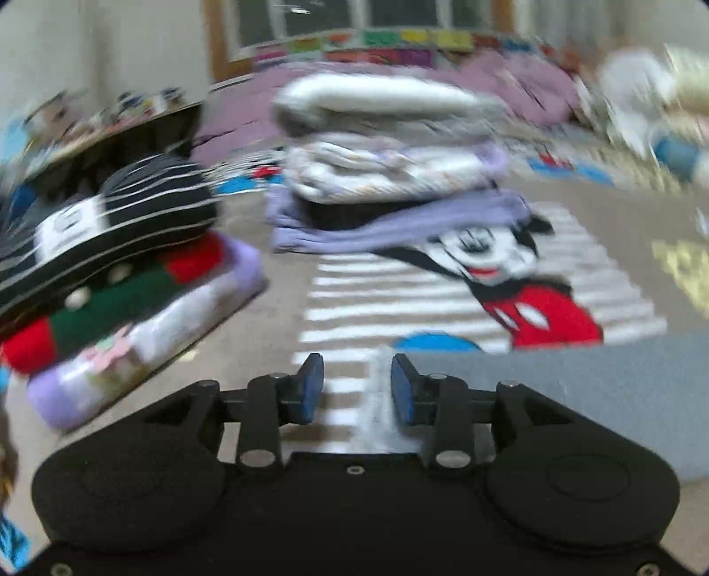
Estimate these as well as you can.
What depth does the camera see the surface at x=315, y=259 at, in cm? approximately 31.1 cm
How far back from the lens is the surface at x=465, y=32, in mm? approximately 1147 mm
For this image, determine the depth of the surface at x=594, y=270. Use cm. approximately 25.3 cm
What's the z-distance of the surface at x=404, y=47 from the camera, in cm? approximately 122.4 cm
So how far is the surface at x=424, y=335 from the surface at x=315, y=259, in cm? approximately 14.0 cm
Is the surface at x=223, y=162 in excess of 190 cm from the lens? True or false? false
